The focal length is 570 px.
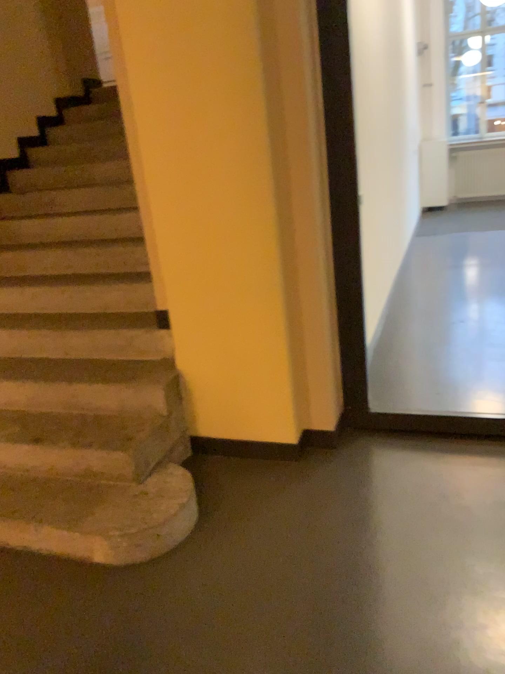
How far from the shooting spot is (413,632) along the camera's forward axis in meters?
1.66

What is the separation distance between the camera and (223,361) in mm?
2553

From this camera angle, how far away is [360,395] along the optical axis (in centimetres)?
281

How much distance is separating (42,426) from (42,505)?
0.45m

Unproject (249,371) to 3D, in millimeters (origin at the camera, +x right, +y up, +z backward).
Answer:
(-7, -186, -2527)

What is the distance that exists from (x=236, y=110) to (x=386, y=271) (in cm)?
277

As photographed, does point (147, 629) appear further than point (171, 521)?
No

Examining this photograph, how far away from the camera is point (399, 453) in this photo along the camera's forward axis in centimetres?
256

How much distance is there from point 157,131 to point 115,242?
52.2 inches

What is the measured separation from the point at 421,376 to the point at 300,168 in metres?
1.56

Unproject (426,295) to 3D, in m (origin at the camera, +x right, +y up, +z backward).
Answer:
(1.46, 0.29, -4.73)

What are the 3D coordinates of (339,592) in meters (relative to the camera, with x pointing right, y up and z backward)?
(0.28, -0.85, -1.83)

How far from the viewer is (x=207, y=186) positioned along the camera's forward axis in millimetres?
2299

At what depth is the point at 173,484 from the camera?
2.27 m

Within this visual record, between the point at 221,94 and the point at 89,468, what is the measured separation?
5.26 feet

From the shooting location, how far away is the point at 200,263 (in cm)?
243

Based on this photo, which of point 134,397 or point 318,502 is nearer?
point 318,502

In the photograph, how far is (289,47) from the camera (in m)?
2.15

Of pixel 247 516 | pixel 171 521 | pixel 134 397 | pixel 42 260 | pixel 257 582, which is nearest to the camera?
pixel 257 582

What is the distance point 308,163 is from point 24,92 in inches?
134

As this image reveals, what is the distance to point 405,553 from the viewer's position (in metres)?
1.97

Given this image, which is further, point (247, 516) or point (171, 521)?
point (247, 516)

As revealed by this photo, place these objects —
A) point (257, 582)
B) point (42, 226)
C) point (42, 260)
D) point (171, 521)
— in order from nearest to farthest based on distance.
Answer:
point (257, 582), point (171, 521), point (42, 260), point (42, 226)
